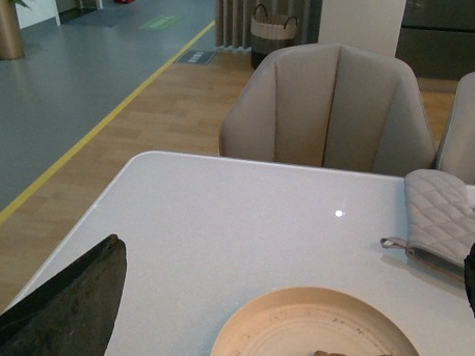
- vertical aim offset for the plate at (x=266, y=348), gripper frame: Down: 341 millimetres.
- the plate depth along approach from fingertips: 222 millimetres.
